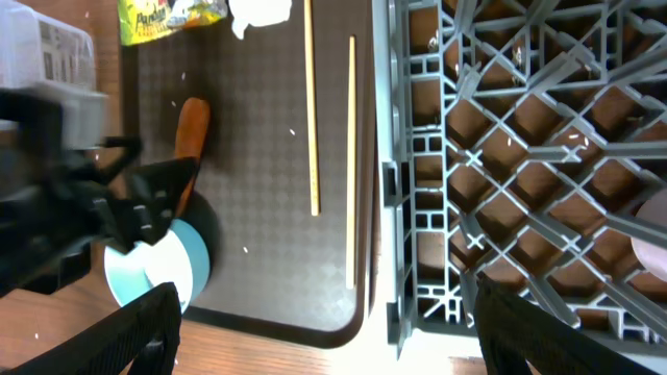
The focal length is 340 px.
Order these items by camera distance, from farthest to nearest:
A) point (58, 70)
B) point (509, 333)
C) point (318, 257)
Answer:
1. point (58, 70)
2. point (318, 257)
3. point (509, 333)

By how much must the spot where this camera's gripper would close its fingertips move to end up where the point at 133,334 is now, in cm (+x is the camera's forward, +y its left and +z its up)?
(-2.6, 4.0, 0.4)

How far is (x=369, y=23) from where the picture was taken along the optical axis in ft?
1.009

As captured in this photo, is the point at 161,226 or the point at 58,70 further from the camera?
the point at 58,70

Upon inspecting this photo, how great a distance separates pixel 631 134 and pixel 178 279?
44.9cm

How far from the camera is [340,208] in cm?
33.3

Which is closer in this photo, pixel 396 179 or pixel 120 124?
pixel 396 179

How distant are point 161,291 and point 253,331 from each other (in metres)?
0.323

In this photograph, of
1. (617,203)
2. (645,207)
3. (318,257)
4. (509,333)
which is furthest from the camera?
(318,257)

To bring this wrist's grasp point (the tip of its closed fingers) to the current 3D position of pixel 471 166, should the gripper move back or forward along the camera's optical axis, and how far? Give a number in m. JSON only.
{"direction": "forward", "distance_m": 0.188}

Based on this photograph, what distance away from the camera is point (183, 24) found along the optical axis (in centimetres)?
31.9

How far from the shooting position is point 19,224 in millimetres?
218

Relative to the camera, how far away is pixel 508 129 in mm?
270

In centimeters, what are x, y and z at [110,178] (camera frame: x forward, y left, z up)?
(33.1, 21.6, 0.7)

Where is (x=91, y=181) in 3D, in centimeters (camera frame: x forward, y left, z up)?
(25.6, 18.2, 0.3)

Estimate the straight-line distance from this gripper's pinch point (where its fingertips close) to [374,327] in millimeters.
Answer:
264

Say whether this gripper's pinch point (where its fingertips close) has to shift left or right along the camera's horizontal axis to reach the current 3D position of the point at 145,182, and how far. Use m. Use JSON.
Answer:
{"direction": "left", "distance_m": 0.141}

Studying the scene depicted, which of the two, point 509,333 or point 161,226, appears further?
point 161,226

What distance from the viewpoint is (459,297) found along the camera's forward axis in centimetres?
29.6

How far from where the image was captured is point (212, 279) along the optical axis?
38.8 centimetres

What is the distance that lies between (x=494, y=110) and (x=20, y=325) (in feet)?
2.299

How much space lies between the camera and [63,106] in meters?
0.224

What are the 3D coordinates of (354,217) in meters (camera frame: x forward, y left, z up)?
(0.328, -0.024, -0.030)

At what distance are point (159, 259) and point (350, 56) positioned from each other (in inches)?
12.37

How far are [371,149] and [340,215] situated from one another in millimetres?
71

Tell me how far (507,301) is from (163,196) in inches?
10.62

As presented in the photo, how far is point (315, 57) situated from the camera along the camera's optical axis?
0.328 meters
